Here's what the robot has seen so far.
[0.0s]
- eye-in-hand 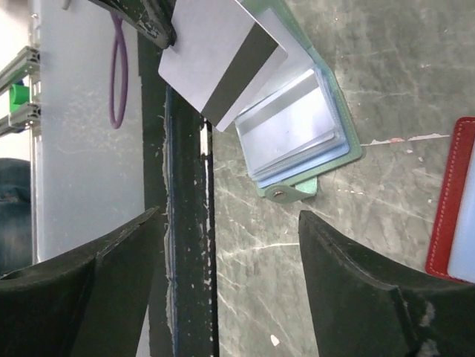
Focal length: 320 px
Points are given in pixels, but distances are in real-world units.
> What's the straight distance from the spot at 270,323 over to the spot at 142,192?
Roughly 0.235 m.
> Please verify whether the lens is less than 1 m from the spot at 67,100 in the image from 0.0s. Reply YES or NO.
YES.
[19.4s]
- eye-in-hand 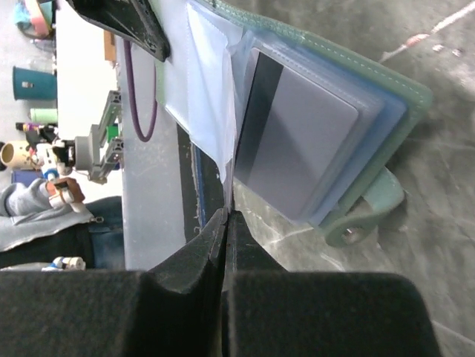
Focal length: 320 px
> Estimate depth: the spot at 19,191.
Roughly 1.055 m.
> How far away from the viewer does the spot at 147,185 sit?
Roughly 0.570 m.
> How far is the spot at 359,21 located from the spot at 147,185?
Roughly 0.467 m.
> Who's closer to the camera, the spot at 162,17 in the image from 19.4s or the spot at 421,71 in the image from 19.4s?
The spot at 421,71 in the image from 19.4s.
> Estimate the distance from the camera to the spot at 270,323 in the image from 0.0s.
Roughly 0.302 m.
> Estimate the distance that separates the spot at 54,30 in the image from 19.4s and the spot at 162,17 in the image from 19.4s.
Roughly 2.989 m.
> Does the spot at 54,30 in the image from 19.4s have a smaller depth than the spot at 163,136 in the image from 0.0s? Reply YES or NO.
NO.
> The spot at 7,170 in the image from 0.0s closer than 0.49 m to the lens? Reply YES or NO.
NO.
